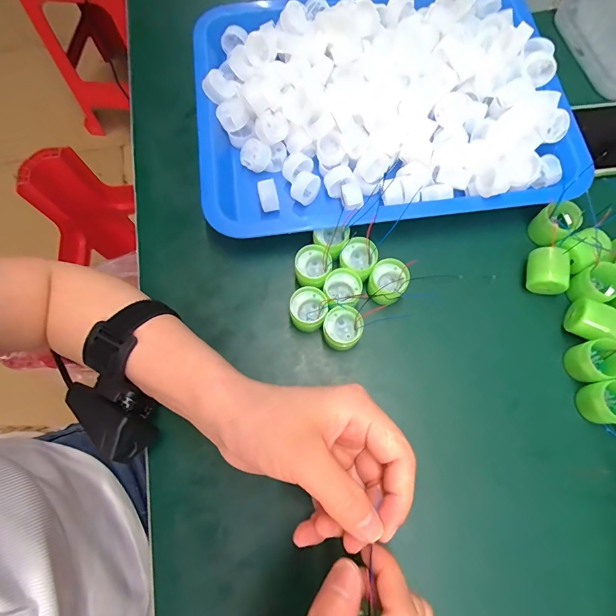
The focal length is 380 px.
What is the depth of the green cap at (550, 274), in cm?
30.7
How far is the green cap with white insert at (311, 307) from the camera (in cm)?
30.4
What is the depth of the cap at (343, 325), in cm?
29.7
